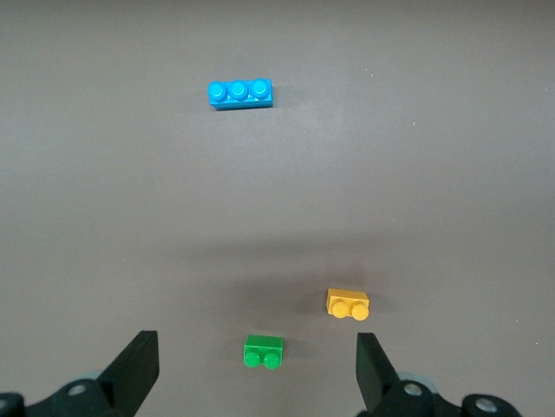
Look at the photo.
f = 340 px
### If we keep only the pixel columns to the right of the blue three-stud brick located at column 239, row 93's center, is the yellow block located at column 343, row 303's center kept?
Yes.

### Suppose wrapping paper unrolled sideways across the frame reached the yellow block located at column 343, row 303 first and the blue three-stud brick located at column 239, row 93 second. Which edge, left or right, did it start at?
Right.

